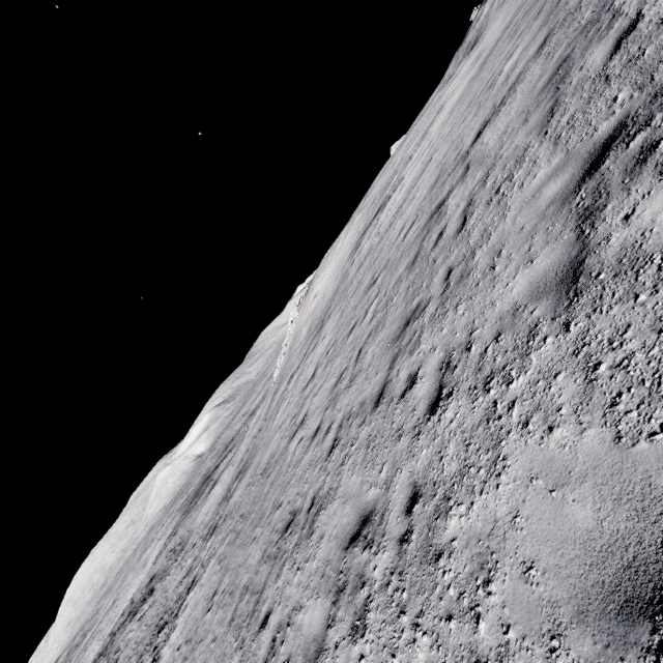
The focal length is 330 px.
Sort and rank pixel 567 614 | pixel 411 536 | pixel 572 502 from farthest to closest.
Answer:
pixel 411 536 → pixel 572 502 → pixel 567 614

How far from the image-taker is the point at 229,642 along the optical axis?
8.38 meters

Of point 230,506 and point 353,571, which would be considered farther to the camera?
point 230,506

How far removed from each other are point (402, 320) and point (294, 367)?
17331mm

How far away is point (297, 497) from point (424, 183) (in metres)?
12.0

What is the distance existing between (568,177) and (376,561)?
556 centimetres

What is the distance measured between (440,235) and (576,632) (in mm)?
7366

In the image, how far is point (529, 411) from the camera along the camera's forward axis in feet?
10.3

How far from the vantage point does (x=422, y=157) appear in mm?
17344

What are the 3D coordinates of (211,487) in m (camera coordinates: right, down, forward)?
(-15.51, 20.21, 42.97)

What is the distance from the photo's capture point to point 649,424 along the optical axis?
7.20 ft

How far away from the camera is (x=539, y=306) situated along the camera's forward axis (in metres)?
3.68

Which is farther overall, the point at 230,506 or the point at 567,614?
the point at 230,506

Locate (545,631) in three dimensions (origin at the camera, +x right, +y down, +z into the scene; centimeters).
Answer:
(142, 198, 219)

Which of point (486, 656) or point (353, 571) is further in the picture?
point (353, 571)

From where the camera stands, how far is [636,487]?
210cm

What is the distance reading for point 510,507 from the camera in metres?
2.86

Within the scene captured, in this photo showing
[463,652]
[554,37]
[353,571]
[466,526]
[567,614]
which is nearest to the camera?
[567,614]

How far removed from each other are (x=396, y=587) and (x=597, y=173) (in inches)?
206

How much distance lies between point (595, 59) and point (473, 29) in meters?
38.7

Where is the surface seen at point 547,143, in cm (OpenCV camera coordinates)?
(343, -298, 526)

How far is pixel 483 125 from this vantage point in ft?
30.5

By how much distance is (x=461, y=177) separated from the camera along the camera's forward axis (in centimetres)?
876
